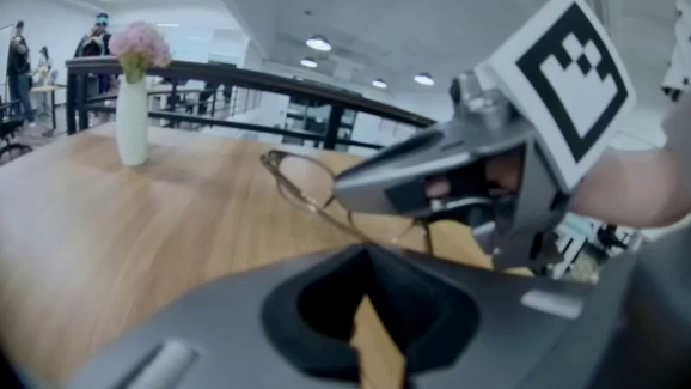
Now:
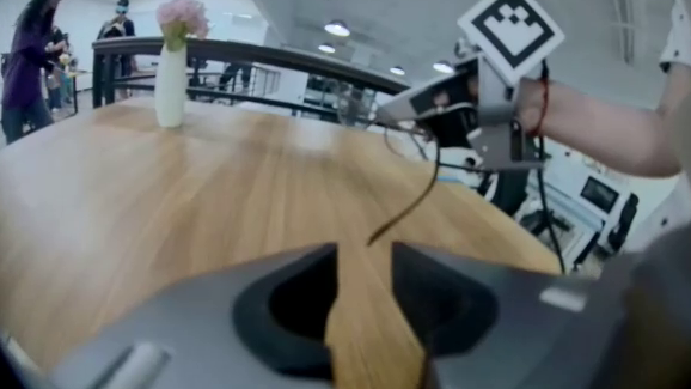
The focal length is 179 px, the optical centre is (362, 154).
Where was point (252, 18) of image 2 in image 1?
[235, 32]
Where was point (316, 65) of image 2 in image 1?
[294, 87]
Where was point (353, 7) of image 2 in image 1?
[334, 22]
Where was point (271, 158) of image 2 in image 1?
[239, 204]
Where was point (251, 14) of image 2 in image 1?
[234, 28]
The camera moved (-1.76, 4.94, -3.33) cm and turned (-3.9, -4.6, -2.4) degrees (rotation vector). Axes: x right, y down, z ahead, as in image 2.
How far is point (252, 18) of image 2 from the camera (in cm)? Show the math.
Match in image 1: (235, 32)
Lens distortion: too large to triangulate
Depth by eye: about 340.6 cm
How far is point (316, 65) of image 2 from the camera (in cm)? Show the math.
Match in image 1: (294, 87)
Lens distortion: too large to triangulate
Depth by eye: about 70.4 cm
